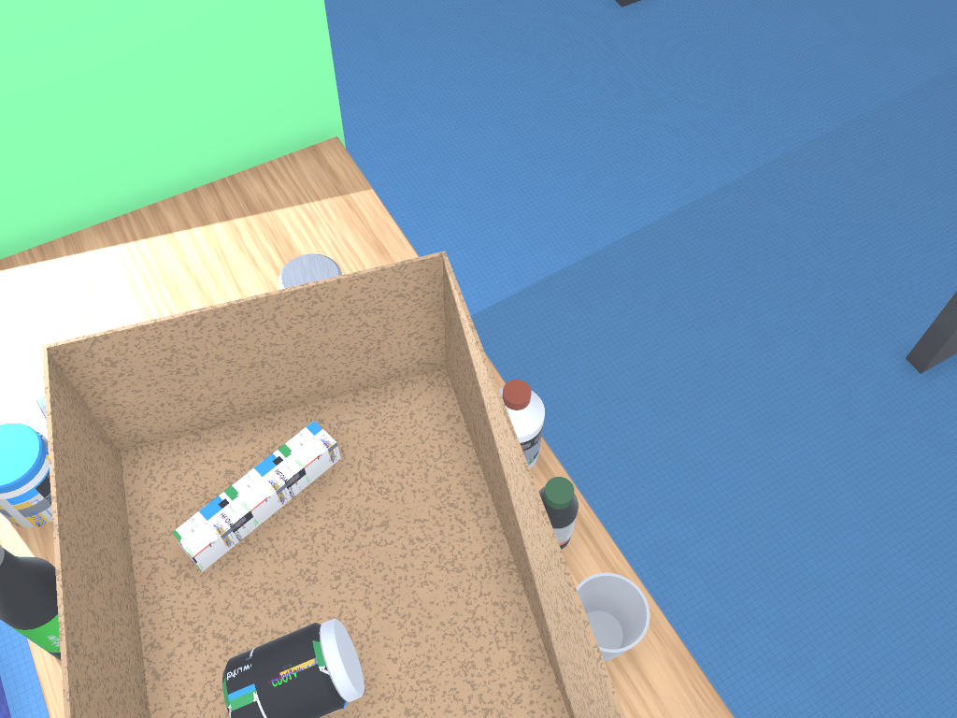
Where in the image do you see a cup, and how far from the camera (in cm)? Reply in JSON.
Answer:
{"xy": [614, 612], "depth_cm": 91.8}

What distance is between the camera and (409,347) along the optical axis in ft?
3.37

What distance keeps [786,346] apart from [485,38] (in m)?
1.28

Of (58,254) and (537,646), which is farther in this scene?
(58,254)

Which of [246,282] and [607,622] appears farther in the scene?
[246,282]

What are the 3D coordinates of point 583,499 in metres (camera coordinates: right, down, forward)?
(0.119, 0.159, 1.000)

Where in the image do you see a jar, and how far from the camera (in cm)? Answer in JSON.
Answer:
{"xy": [295, 675], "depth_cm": 79.7}

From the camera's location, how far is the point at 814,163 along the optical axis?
2.33 m

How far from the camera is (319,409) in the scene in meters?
1.05

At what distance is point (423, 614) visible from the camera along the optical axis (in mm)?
922

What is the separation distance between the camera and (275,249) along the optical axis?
1.20m

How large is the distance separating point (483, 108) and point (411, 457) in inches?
63.53

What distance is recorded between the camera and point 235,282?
1162mm

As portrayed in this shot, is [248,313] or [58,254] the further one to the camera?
[58,254]

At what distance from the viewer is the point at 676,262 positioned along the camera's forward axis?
6.997 feet

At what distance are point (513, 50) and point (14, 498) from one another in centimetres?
203.7

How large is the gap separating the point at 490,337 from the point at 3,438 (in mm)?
1211

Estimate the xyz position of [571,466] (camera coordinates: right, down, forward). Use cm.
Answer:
(19.2, 22.3, 182.7)

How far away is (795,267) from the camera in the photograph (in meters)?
2.13
